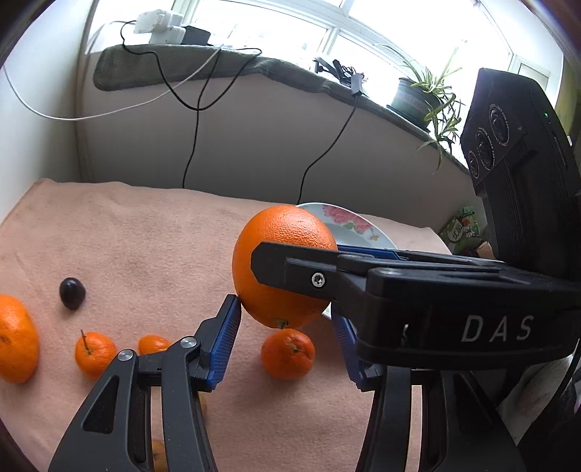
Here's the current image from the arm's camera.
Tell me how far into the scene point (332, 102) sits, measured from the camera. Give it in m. 0.353 meters
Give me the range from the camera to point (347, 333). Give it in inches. 3.3 inches
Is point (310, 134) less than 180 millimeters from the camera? no
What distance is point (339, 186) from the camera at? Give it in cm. 49.6 centimeters
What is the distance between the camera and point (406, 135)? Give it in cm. 43.2 centimeters
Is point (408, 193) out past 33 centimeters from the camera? yes
